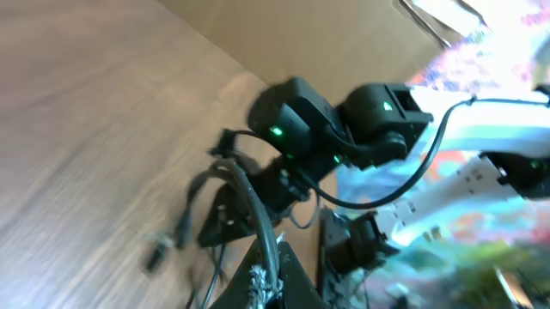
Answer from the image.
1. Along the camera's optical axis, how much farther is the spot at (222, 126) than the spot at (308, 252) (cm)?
9.0 cm.
